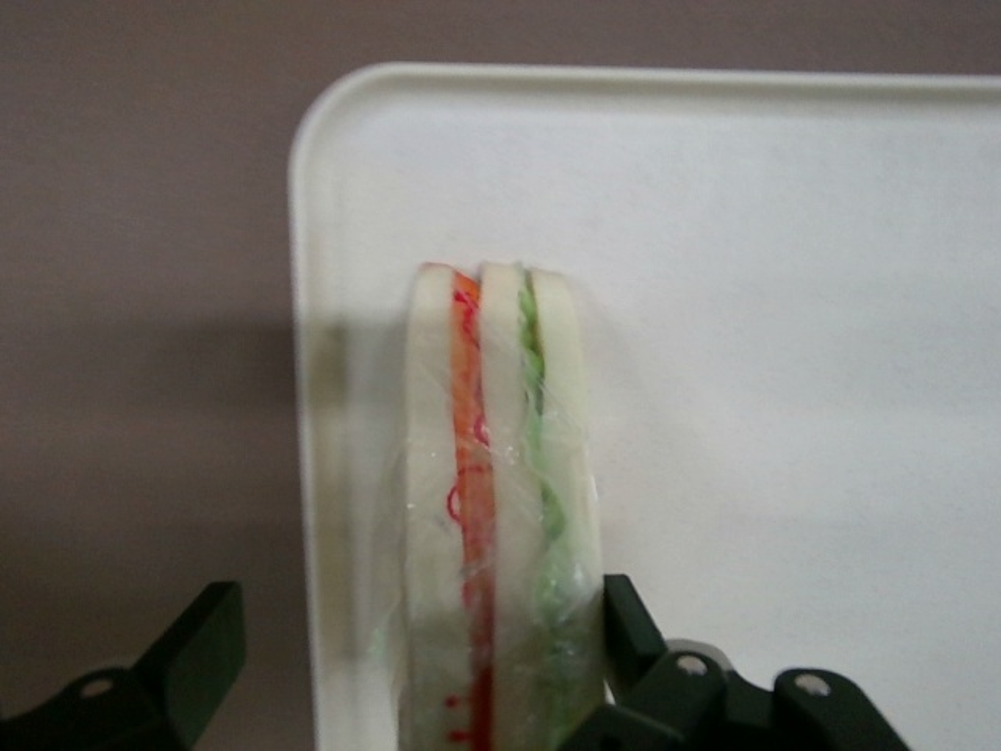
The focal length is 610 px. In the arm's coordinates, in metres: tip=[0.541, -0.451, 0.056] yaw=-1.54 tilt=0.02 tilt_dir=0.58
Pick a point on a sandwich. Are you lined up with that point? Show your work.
Sandwich: pixel (493, 515)
Spot straight below the gripper: (459, 577)
Gap right in the picture ≈ 0.010 m
Gap up in the picture ≈ 0.026 m
Picture right, in the arm's axes = (cos(yaw), sin(yaw)) = (cos(-1.54), sin(-1.54)) = (0.031, -1.000)
Picture up, in the arm's axes = (-sin(yaw), cos(yaw)) = (1.000, 0.031)
Move = gap right × picture right + gap up × picture up = 0.010 × (0.031, -1.000) + 0.026 × (1.000, 0.031) = (0.026, -0.009) m
New position = tip + move = (0.541, -0.451) + (0.026, -0.009) = (0.567, -0.460) m
Distance to move = √(0.026² + (-0.009)²) = 0.028 m
Lined up (within 0.02 m)? 0.028 ≥ 0.02, so no
